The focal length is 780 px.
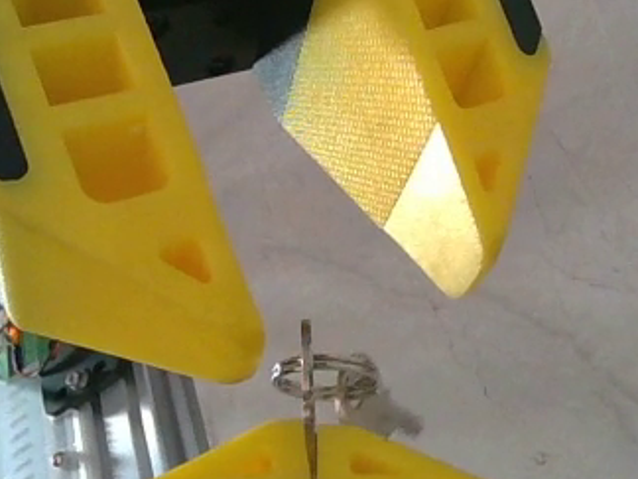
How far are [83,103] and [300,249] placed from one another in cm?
36.8

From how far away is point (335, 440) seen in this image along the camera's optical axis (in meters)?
0.09

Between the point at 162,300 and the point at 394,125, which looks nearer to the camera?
the point at 162,300

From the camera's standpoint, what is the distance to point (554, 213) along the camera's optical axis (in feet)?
1.25

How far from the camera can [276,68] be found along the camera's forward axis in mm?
159

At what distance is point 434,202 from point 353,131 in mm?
25

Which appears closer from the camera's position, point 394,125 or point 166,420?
point 394,125

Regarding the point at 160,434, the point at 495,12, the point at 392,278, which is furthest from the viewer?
the point at 160,434

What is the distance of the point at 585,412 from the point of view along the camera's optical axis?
34.1 centimetres

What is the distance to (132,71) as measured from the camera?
0.10 metres

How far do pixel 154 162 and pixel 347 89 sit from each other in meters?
0.05

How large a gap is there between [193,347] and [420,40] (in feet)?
0.18

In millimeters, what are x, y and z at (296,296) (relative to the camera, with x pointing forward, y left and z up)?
(448, 13, -32)

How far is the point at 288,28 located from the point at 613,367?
0.833ft

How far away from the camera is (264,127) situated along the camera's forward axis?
516 mm

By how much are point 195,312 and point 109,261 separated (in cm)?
1.2

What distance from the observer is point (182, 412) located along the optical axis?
0.46m

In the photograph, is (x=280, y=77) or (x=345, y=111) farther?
(x=280, y=77)

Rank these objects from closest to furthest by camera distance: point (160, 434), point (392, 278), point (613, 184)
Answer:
point (613, 184) < point (392, 278) < point (160, 434)

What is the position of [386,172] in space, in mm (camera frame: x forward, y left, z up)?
(130, -11, 11)

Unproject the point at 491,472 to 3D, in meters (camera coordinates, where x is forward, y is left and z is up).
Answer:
(0.354, -0.076, -0.103)

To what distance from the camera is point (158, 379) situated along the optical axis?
47.9 cm

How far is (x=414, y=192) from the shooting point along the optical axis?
0.12m
